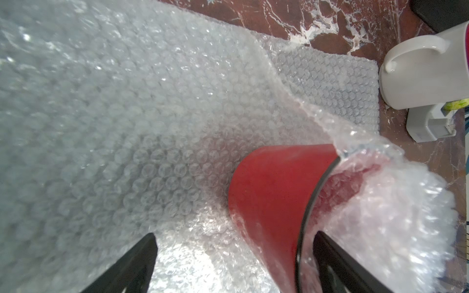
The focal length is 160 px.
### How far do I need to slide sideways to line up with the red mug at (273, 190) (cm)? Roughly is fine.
I'd say 2 cm to the right.

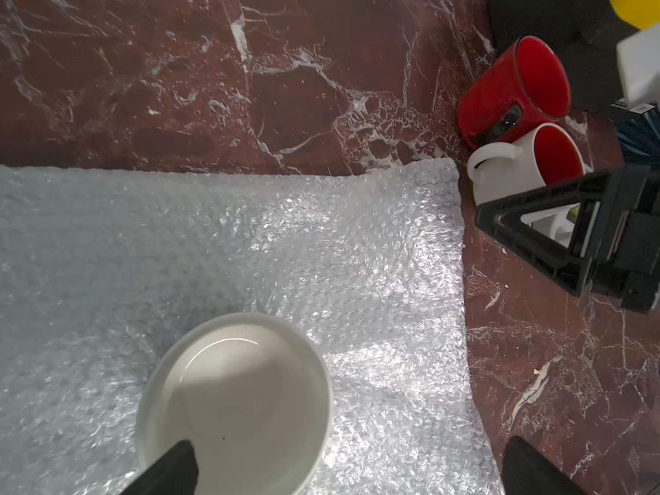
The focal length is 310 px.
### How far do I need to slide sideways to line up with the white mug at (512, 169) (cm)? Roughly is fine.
I'd say 17 cm to the right.

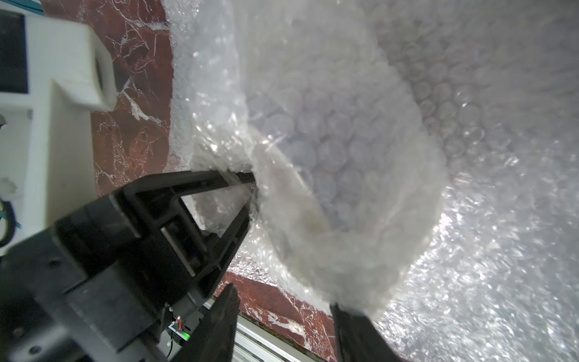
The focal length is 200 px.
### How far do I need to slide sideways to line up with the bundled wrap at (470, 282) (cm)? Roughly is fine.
I'd say 14 cm to the right.

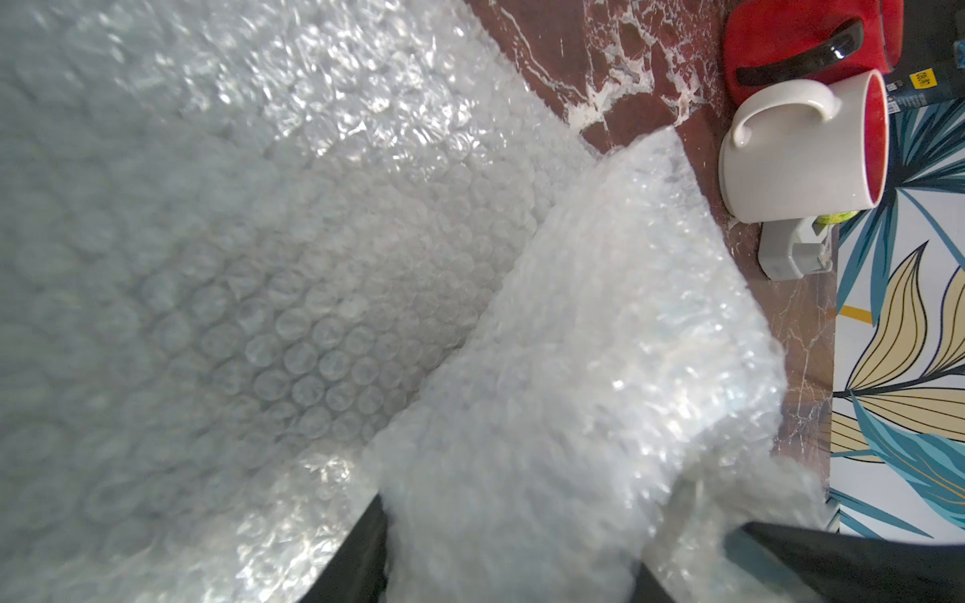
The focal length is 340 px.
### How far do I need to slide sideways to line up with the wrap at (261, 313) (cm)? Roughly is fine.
I'd say 7 cm to the left.

